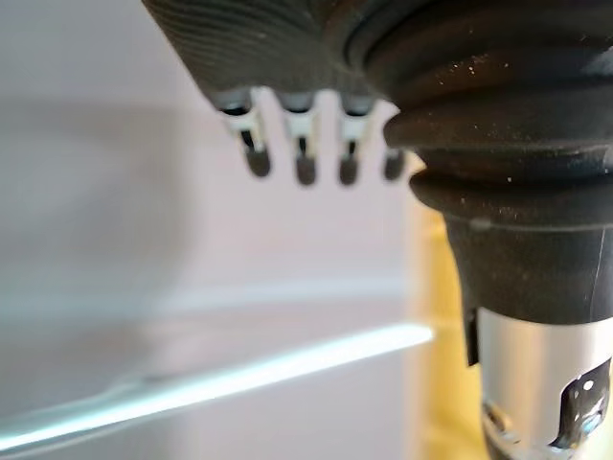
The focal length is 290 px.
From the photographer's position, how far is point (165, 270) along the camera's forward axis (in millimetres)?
497

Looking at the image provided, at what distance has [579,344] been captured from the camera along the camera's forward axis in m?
0.105

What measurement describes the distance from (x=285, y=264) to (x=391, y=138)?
0.505 metres

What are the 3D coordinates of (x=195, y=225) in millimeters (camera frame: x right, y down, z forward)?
(-211, -25, 514)

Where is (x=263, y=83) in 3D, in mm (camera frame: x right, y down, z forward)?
(-20, -60, 113)

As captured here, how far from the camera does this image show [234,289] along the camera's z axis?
0.538m

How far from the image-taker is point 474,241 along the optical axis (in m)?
0.093

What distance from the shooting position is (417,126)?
0.222ft

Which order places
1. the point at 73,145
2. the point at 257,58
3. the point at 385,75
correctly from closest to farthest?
the point at 385,75
the point at 257,58
the point at 73,145

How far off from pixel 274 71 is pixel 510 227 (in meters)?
0.091

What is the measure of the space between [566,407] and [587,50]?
0.392ft

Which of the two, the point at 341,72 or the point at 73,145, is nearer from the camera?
the point at 341,72

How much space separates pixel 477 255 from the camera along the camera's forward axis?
0.096m

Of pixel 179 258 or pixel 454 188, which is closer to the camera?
pixel 454 188

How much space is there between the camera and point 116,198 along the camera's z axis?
47.3 centimetres

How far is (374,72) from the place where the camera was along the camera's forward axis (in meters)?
0.074

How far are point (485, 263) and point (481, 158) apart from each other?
4.2 centimetres

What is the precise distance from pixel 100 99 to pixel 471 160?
586 mm

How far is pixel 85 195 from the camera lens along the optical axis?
1.507 feet

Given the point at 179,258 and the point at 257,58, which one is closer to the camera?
the point at 257,58

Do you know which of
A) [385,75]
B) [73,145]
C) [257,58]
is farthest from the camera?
[73,145]

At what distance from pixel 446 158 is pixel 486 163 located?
10 millimetres

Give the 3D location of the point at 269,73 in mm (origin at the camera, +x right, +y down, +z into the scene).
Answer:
(-16, -59, 104)
